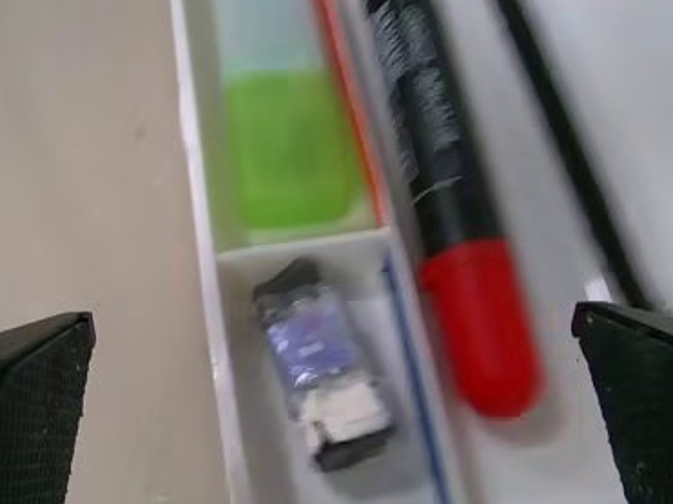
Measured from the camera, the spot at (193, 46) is 17 cm away.
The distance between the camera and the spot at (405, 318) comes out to 15 cm.
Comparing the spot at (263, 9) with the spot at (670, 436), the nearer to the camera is the spot at (670, 436).
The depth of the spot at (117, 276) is 16 cm.
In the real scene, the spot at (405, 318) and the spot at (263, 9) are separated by 9 cm, point to point.
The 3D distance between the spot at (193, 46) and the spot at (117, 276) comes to 6 cm.
